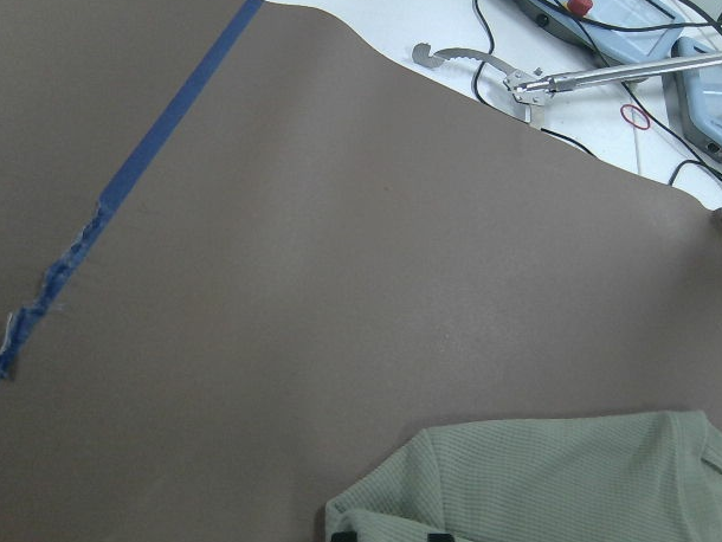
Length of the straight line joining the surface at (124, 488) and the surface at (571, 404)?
Roughly 21 cm.
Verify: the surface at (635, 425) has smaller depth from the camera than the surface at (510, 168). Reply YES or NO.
YES.
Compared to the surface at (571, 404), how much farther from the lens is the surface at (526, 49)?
Roughly 39 cm.
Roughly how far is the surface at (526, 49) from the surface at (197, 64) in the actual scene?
Roughly 48 cm.
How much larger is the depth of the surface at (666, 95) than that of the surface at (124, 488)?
Roughly 53 cm.
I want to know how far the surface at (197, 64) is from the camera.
Roughly 31 cm.
